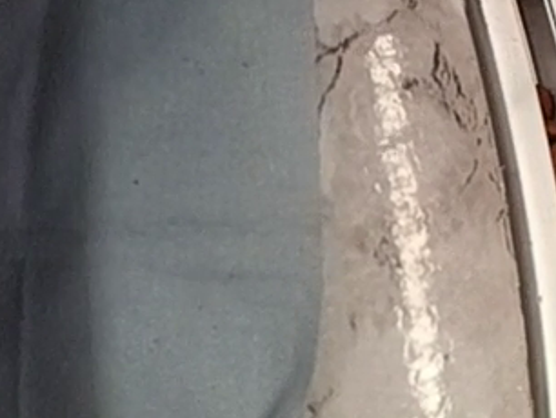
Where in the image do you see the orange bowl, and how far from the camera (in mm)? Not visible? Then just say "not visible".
not visible
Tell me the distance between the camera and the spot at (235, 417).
101 millimeters
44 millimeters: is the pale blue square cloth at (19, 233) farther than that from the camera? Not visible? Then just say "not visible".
Yes
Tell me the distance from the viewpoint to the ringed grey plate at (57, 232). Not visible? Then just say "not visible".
not visible
